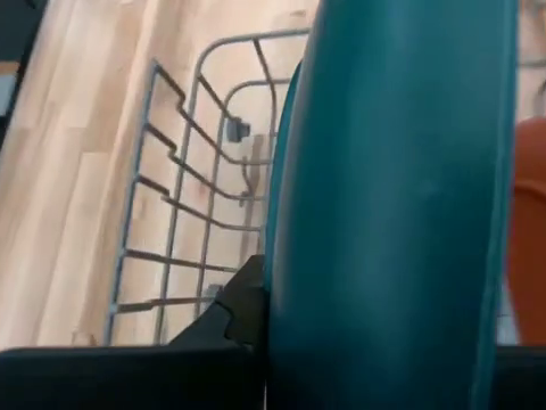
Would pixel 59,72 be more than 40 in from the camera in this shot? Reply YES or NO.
NO
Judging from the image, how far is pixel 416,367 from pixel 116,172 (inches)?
Approximately 17 in
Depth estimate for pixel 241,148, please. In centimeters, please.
Approximately 39 cm
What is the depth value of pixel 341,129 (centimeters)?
Approximately 6 cm
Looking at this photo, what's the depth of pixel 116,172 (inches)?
Approximately 17 in
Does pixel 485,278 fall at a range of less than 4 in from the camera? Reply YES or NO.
YES
